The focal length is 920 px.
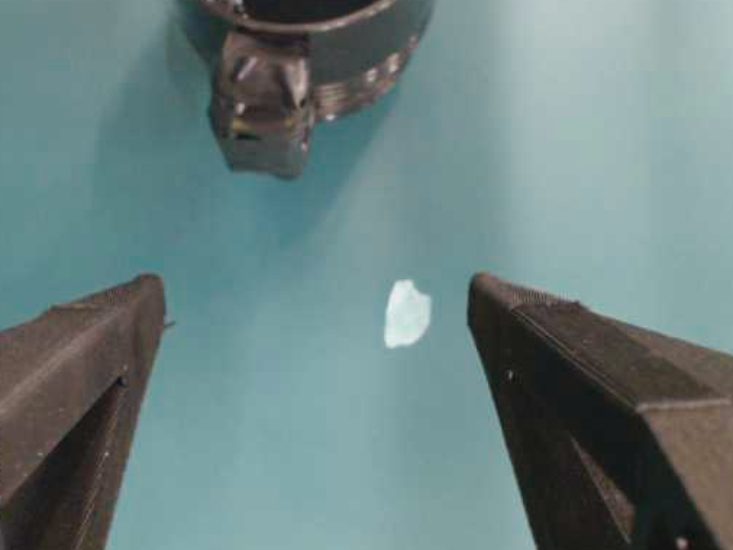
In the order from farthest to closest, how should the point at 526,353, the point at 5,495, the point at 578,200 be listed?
the point at 578,200 → the point at 526,353 → the point at 5,495

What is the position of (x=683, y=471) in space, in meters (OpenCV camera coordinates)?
(0.032, 0.020, 0.094)

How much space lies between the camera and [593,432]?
0.379ft

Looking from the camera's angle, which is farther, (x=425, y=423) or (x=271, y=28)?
(x=425, y=423)

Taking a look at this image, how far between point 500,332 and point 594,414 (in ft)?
0.119

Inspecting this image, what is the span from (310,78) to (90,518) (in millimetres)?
114

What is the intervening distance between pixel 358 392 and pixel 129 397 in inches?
4.49

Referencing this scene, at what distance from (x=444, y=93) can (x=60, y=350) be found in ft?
0.580

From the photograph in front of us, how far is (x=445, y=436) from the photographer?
0.818 ft

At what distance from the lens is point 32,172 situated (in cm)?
26.0

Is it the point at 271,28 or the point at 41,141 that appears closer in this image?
the point at 271,28

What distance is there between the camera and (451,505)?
246 mm

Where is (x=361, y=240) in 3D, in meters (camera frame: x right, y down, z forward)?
(-0.001, -0.010, 0.259)

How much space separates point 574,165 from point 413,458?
9.4 cm

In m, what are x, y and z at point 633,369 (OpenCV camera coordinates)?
(0.032, 0.011, 0.111)

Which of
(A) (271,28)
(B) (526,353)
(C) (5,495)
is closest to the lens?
(C) (5,495)

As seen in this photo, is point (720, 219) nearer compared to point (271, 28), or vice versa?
point (271, 28)

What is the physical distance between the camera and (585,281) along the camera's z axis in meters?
0.259

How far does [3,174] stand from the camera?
0.259 meters

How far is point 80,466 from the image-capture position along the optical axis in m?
0.131

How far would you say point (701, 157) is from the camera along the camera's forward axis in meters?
0.267

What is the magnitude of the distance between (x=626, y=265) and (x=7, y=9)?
195mm

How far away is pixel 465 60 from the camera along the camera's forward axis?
270 mm
